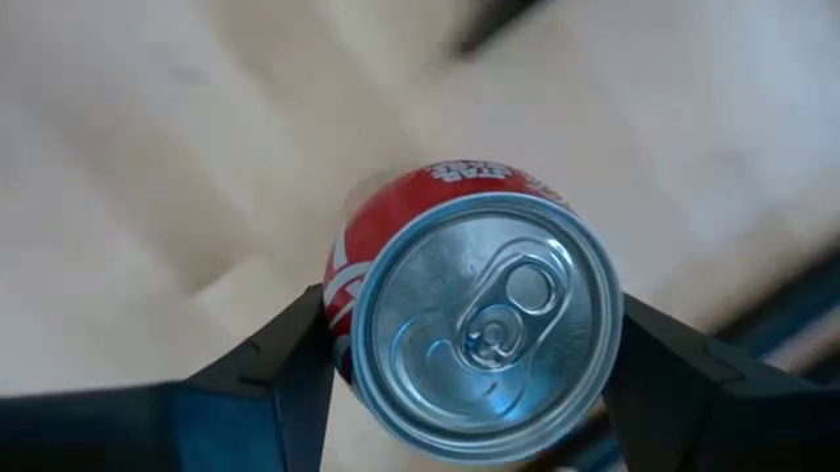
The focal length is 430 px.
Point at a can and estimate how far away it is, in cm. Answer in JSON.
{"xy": [474, 312], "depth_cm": 8.2}
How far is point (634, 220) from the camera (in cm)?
22.8
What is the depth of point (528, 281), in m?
0.082
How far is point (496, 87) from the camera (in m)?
0.213
